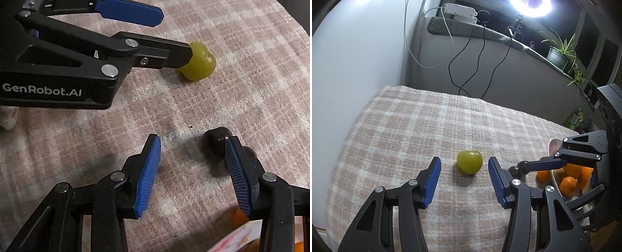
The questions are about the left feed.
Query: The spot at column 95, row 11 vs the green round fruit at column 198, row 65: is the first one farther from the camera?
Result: no
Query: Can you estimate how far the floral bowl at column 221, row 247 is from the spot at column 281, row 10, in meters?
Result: Just about 0.280 m.
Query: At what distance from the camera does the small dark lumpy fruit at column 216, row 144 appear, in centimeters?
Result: Estimated at 13.6 cm.
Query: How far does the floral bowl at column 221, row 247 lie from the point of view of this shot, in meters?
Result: It's roughly 0.106 m from the lens.
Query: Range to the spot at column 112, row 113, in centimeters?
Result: 16.4 cm.
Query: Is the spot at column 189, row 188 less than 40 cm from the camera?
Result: yes
